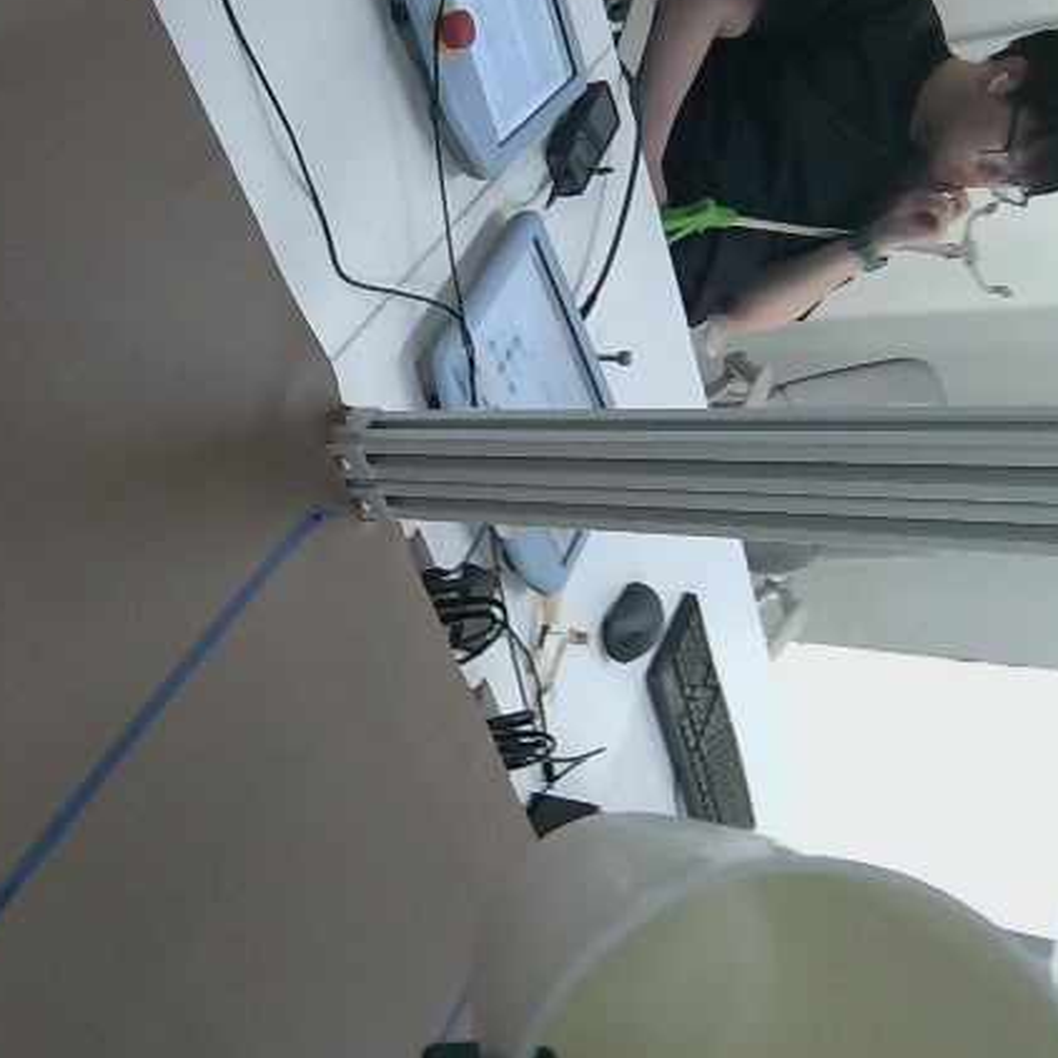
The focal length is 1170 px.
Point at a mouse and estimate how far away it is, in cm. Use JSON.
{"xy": [633, 625], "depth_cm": 122.5}
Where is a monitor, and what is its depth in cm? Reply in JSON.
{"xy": [515, 78], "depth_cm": 98.0}
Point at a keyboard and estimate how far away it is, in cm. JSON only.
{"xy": [683, 680], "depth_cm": 136.5}
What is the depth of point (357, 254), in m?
0.861
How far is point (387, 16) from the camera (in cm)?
88.3
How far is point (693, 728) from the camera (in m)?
1.403
